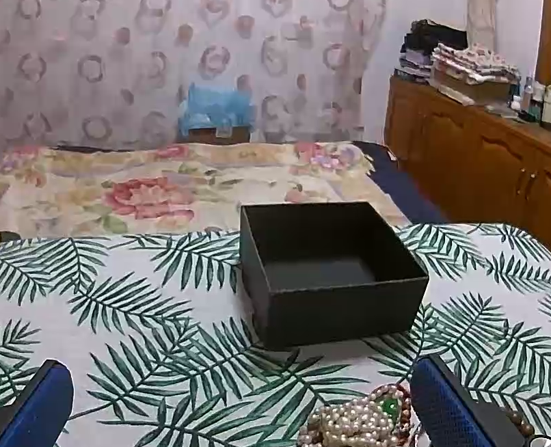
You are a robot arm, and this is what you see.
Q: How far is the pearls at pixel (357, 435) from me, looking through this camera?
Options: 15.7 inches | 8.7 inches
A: 8.7 inches
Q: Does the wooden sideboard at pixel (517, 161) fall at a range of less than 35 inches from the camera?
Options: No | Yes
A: No
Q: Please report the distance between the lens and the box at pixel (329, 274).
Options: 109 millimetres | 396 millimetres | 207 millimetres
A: 396 millimetres
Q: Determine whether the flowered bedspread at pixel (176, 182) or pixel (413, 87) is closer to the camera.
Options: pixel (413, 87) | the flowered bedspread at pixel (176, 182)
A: the flowered bedspread at pixel (176, 182)
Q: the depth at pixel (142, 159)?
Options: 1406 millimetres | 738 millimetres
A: 1406 millimetres
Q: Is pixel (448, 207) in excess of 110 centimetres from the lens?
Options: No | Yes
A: Yes
